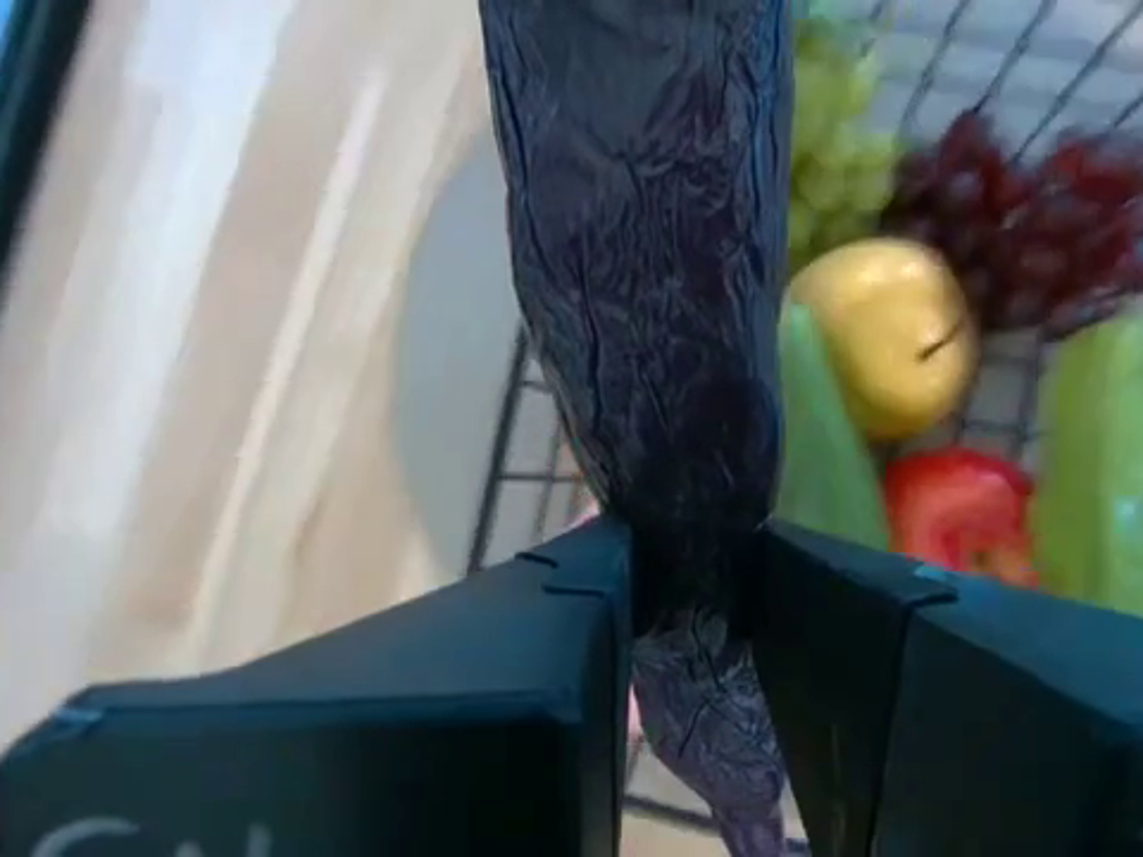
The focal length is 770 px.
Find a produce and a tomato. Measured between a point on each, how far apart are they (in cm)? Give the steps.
Produce: pixel (882, 296), depth ≈ 26.6 cm
Tomato: pixel (956, 489), depth ≈ 26.2 cm
Gap across the image ≈ 7.1 cm
Depth gap = 26.6 − 26.2 = 0.4 cm
Total distance = √(gap across the image² + depth gap²) = √(7.1² + 0.4²) = 7.1 cm
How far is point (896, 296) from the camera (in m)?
0.262
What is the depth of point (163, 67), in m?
0.373
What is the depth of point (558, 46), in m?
0.084
